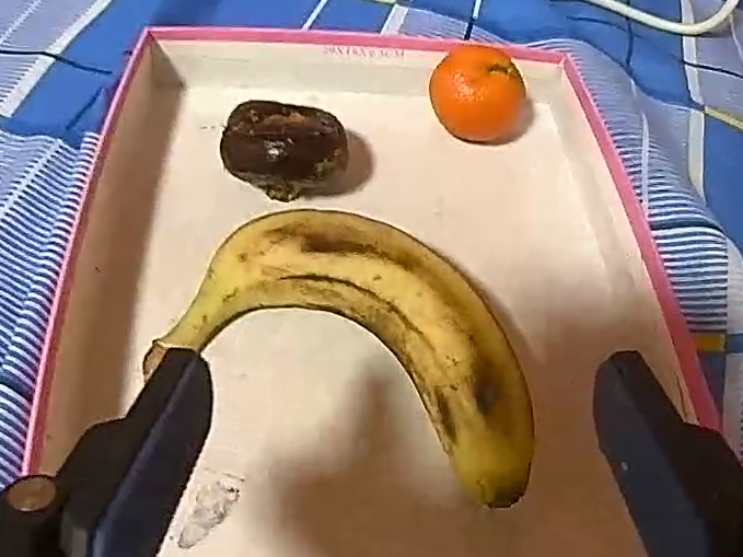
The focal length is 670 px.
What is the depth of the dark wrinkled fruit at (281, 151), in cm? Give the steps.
Real size ≈ 4.5 cm
Edge pixels: (220, 143), (348, 161)
Apparent size = √((348 − 220)² + (161 − 143)²) = 129 px
Depth = focal length × real size / apparent size = 670 × 4.5 / 129 = 23.4 cm
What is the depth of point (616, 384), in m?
0.104
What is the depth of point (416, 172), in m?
0.267
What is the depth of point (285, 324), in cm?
21.0
